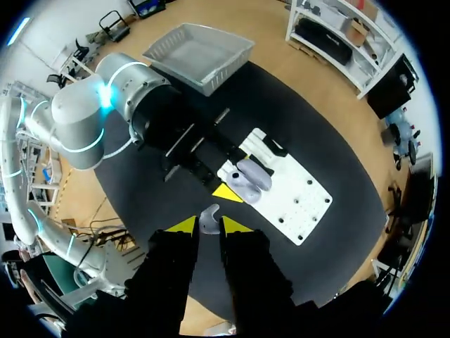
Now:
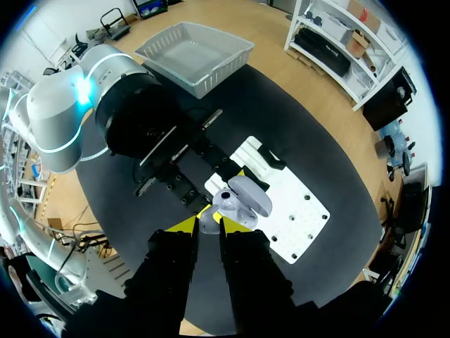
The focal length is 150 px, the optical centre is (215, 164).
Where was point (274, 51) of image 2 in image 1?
[276, 42]
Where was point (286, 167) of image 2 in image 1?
[289, 155]
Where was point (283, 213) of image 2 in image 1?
[287, 196]
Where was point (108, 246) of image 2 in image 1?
[124, 241]
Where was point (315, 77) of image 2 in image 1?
[318, 66]
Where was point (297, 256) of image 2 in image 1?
[302, 238]
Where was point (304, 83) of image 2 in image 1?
[307, 73]
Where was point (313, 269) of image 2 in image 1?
[318, 251]
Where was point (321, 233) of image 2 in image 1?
[325, 216]
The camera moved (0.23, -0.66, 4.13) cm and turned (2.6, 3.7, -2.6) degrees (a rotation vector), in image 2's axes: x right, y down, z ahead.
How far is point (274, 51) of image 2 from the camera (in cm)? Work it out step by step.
In image 1: (276, 42)
Lens distortion: too large to triangulate
Depth by eye ≈ 133.6 cm
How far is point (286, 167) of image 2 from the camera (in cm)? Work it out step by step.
In image 1: (289, 155)
Lens distortion: too large to triangulate
Depth by eye ≈ 31.5 cm
